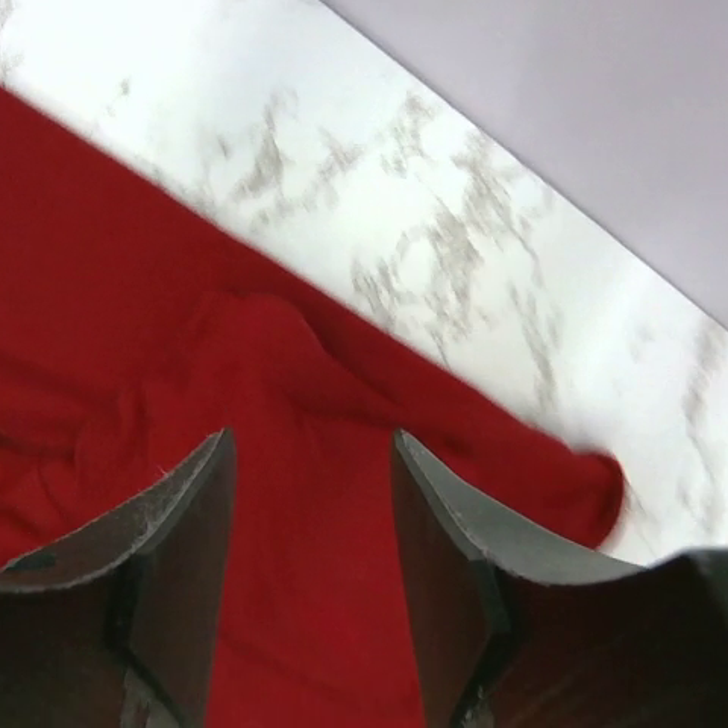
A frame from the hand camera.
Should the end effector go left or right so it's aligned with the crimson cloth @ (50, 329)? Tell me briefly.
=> The answer is left.
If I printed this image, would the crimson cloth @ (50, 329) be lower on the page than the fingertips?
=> No.
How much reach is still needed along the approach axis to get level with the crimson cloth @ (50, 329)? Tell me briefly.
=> Around 89 millimetres forward.
